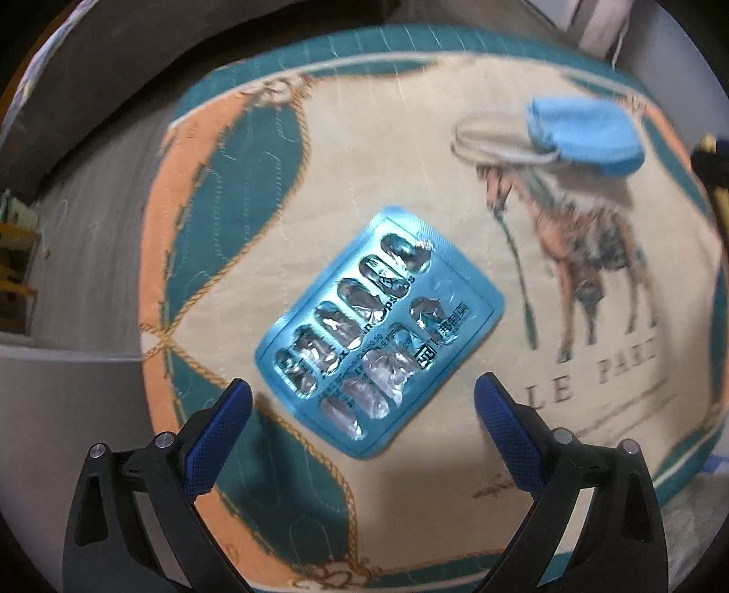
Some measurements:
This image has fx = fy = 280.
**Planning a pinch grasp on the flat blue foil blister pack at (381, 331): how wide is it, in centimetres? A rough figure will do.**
approximately 7cm

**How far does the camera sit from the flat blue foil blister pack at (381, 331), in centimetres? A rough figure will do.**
approximately 11cm

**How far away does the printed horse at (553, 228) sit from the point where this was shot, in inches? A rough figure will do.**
approximately 5in

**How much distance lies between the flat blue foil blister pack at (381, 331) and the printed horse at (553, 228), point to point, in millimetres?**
approximately 105mm

